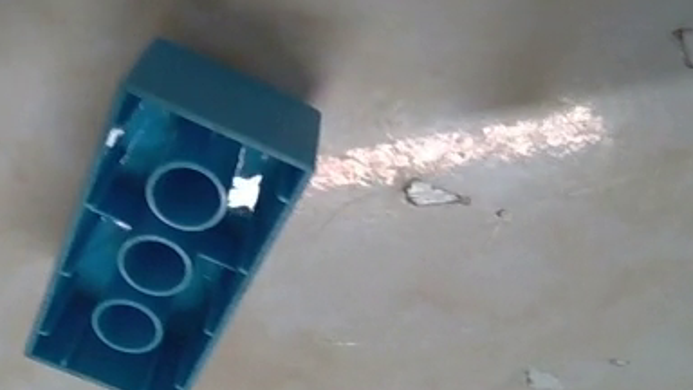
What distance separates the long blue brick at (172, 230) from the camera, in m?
0.118 m
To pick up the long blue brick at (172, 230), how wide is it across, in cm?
3.1 cm
